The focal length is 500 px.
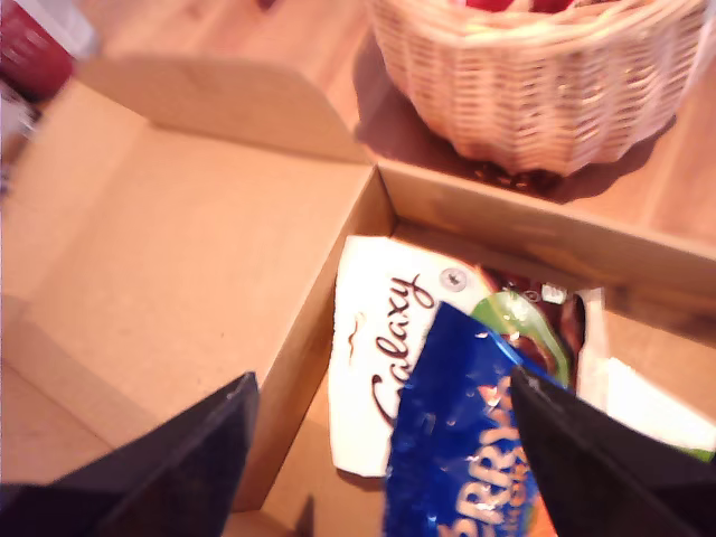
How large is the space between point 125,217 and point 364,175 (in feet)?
0.541

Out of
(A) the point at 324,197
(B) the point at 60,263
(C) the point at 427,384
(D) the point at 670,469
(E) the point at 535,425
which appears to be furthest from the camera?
(B) the point at 60,263

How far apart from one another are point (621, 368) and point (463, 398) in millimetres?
115

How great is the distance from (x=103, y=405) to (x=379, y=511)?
0.154m

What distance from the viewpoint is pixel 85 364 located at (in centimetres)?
28.5

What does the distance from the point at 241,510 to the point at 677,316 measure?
0.244 metres

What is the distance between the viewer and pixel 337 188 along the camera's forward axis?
0.269 meters

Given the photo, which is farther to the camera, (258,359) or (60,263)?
(60,263)

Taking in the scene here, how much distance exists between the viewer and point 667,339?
0.854 feet

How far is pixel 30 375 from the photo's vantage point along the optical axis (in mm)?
298

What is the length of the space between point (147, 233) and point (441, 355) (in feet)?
0.689

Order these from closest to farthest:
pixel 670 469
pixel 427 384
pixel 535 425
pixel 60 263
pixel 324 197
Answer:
pixel 670 469, pixel 535 425, pixel 427 384, pixel 324 197, pixel 60 263

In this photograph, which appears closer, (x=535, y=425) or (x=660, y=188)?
(x=535, y=425)

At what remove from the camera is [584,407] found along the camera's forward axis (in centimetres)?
10.5

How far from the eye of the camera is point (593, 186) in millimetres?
302

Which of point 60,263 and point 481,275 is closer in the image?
point 481,275

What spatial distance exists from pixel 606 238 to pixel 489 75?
92mm

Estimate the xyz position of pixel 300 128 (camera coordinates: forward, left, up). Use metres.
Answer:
(0.270, 0.035, 0.078)

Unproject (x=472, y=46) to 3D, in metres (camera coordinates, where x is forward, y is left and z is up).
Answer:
(0.220, -0.046, 0.099)

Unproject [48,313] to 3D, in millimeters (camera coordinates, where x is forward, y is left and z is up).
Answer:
(316, 197, -24)

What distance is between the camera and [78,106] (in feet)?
1.140

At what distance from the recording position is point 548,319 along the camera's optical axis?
0.251 meters

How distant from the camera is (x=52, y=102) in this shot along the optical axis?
449 mm
